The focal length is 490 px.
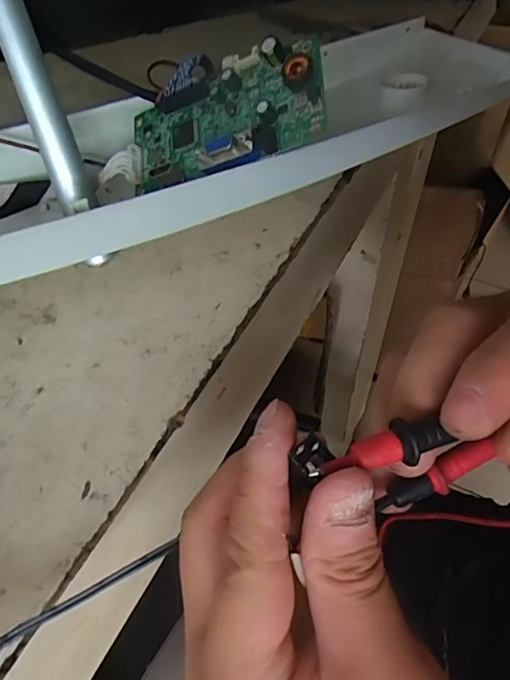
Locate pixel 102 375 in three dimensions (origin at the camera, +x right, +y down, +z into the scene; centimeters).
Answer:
(-7.3, 1.7, 23.3)

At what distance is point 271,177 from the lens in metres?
0.25

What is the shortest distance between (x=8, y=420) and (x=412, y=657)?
0.604 ft

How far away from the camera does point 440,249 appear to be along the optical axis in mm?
791

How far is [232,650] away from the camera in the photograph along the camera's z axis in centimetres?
12.2

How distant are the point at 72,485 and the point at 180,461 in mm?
51

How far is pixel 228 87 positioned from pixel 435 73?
0.15 m

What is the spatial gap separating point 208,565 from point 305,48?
0.23 metres

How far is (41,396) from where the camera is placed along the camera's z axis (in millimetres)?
226

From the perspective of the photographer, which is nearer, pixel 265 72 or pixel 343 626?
pixel 343 626

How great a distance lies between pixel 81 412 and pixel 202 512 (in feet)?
0.31

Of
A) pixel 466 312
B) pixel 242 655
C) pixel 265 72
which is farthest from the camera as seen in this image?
pixel 265 72

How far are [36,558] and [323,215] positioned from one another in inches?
9.12

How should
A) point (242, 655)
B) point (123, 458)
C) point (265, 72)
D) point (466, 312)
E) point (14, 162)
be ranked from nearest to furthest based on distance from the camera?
point (242, 655), point (466, 312), point (123, 458), point (265, 72), point (14, 162)

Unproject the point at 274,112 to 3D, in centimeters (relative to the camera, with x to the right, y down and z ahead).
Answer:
(0.9, -11.0, 23.5)

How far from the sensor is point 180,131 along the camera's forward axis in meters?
0.26

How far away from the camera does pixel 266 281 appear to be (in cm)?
26.5

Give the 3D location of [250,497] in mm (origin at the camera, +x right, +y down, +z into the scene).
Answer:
(-1, 43, 133)

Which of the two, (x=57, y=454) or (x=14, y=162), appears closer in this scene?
(x=57, y=454)

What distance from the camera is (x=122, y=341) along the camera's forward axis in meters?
0.25

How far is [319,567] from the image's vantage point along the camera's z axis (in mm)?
127

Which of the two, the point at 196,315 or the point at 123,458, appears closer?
the point at 123,458

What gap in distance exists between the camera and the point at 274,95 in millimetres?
238
